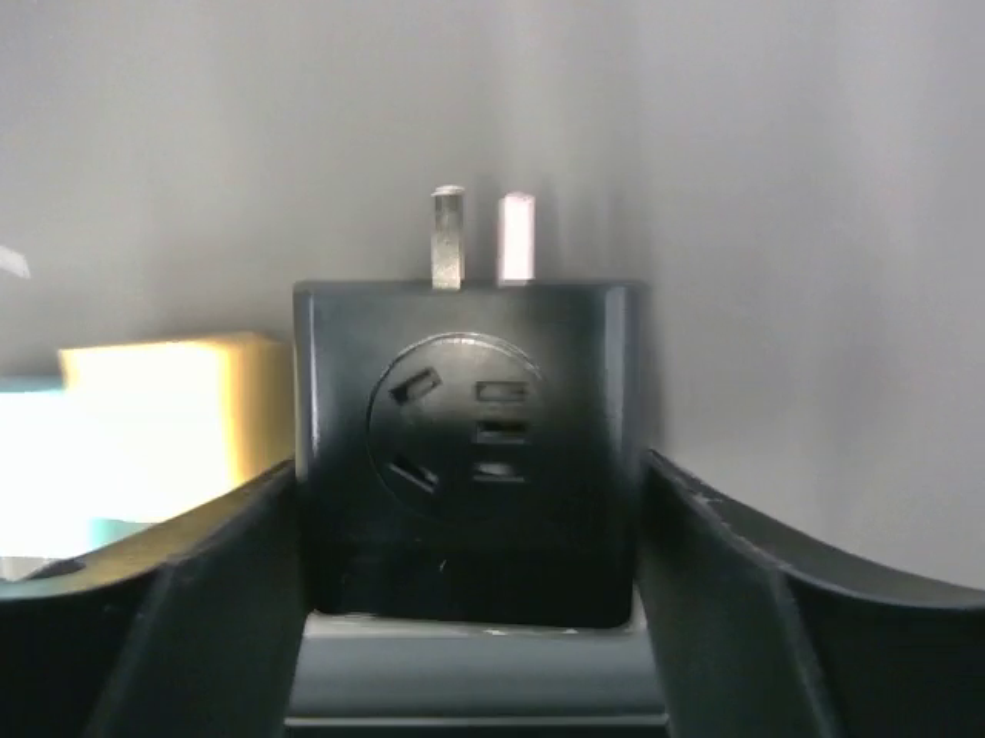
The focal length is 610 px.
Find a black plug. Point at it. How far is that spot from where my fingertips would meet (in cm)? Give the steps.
Where the fingertips would meet: at (477, 456), depth ≈ 14.9 cm
Black plug: at (470, 415), depth ≈ 9.8 cm
Ahead = object depth - fingertip depth = 9.8 - 14.9 = -5.1 cm
Right of the fingertips ≈ 0.0 cm
Down from the fingertips ≈ -1.3 cm
Distance = √(ahead² + right² + down²) = √((-5.1)² + 0.0² + (-1.3)²) = 5.3 cm
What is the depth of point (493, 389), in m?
0.097
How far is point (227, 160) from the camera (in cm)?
15.8
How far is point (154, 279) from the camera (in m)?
0.165
